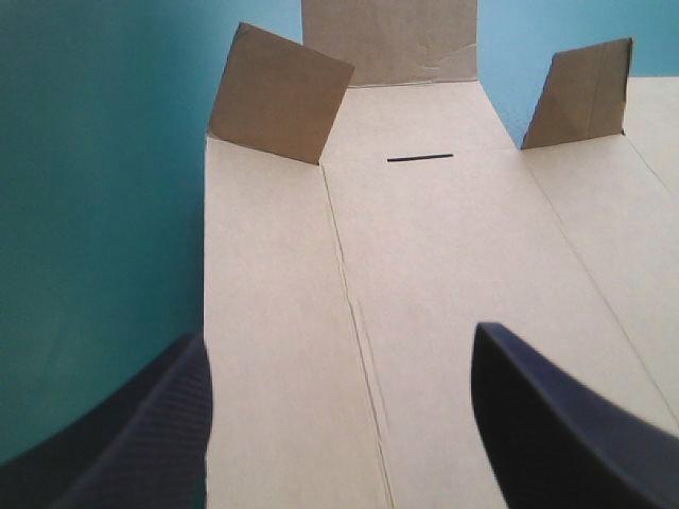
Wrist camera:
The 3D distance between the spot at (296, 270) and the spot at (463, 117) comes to 239 mm.
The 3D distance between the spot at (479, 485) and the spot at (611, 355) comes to 128 mm.
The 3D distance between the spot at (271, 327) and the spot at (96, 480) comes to 284 mm.
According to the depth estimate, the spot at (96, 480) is 66 mm from the camera.
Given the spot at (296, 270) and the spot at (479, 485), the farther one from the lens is the spot at (296, 270).
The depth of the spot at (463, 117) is 503 mm.
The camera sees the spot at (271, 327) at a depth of 348 mm.
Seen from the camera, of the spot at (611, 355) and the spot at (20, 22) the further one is the spot at (20, 22).
